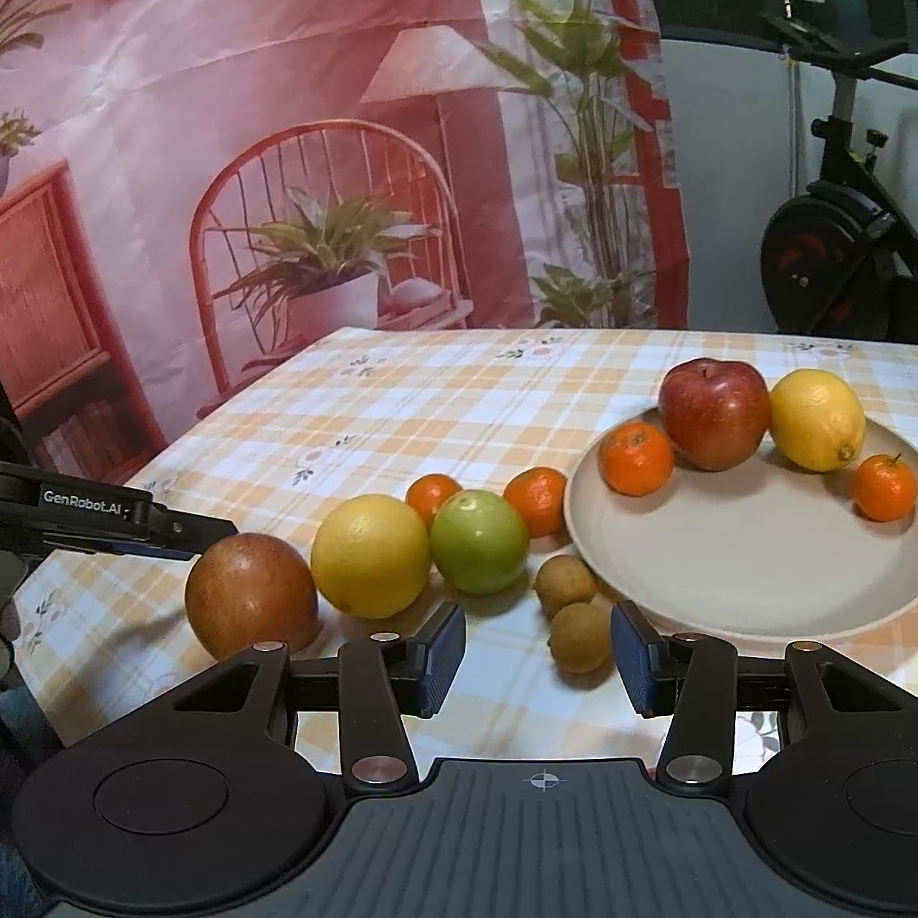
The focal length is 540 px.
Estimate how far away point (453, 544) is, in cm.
23.0
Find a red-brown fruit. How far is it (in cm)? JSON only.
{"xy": [251, 603], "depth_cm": 20.0}
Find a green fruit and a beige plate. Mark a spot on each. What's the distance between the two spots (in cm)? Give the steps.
Green fruit: pixel (479, 539), depth ≈ 22.9 cm
Beige plate: pixel (757, 559), depth ≈ 23.3 cm
Difference across the image ≈ 12.8 cm
Depth difference = 23.3 − 22.9 = 0.4 cm
Straight-line distance = √(difference across the image² + depth difference²) = √(12.8² + 0.4²) = 12.8 cm
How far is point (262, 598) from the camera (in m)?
0.20
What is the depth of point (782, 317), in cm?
135.6
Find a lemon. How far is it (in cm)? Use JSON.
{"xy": [816, 421], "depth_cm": 24.7}
